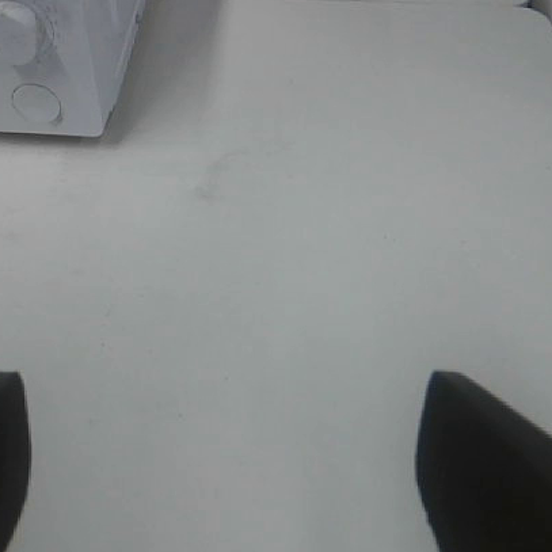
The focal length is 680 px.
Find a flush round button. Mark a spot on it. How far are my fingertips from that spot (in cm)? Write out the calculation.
Where the fingertips would meet: at (220, 421), depth ≈ 12.0 cm
Flush round button: at (34, 101), depth ≈ 50.3 cm
Ahead = object depth - fingertip depth = 50.3 - 12.0 = 38.3 cm
Right of the fingertips ≈ -13.7 cm
Down from the fingertips ≈ -13.8 cm
Total distance = √(ahead² + right² + down²) = √(38.3² + (-13.7)² + (-13.8)²) = 43.0 cm
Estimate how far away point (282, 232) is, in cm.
48.7
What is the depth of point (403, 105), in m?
0.588
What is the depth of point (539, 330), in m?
0.435
